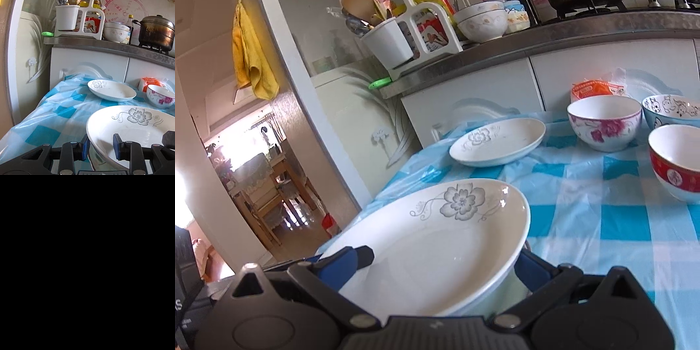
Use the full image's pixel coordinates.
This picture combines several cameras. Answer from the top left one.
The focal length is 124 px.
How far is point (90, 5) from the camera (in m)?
0.396
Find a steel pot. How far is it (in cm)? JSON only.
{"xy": [157, 32], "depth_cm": 56.2}
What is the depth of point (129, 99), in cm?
38.3
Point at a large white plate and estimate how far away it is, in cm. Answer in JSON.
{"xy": [137, 127], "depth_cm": 21.6}
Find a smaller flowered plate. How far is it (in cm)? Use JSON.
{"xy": [112, 90], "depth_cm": 45.5}
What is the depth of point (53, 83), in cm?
57.5
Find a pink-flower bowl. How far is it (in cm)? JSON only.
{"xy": [161, 97], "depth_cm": 37.1}
